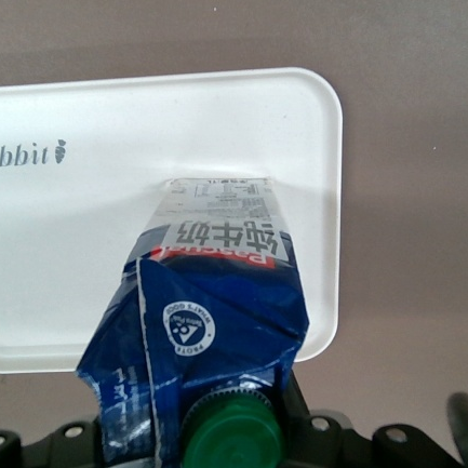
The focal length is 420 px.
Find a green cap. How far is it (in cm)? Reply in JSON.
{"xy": [232, 441], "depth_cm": 11.1}
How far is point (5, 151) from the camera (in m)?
0.286
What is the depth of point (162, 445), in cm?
11.2
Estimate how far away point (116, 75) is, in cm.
27.3
